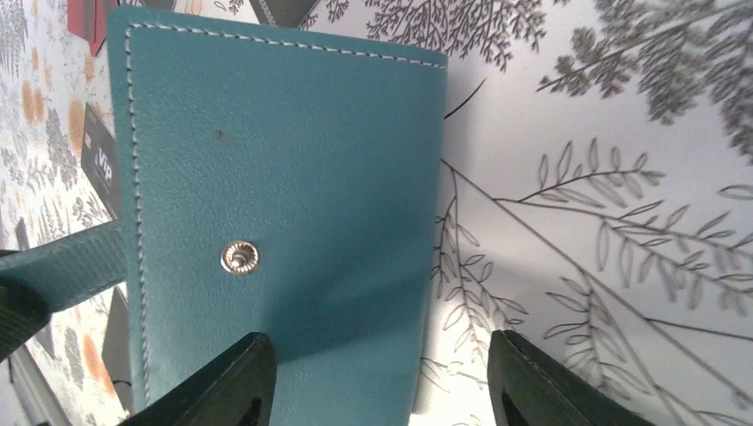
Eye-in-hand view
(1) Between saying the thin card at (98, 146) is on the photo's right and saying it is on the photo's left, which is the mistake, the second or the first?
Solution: the first
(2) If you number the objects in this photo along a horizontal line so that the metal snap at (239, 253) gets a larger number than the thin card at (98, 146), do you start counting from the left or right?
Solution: left
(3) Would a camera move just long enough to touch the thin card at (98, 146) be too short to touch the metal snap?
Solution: no
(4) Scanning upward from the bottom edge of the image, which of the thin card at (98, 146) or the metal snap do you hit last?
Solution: the thin card
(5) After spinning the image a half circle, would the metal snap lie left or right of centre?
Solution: right
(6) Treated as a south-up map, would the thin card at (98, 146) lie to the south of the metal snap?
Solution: yes
